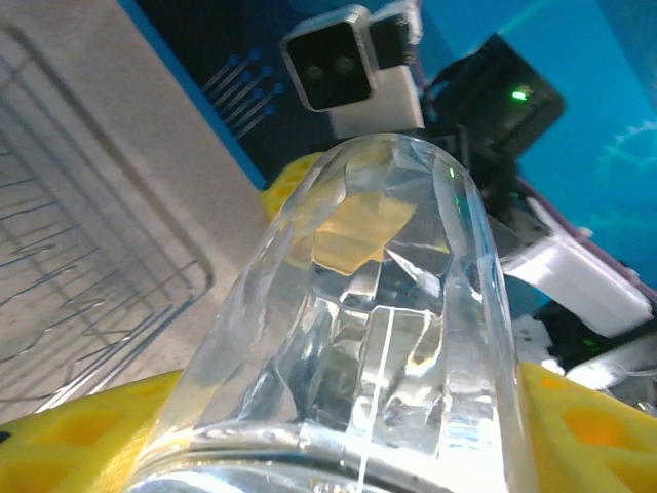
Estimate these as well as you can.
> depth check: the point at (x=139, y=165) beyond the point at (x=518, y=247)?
Yes
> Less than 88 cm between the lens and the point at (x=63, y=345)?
Yes
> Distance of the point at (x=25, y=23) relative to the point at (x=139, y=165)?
22.0 cm
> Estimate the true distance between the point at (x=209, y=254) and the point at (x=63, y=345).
23.7 cm
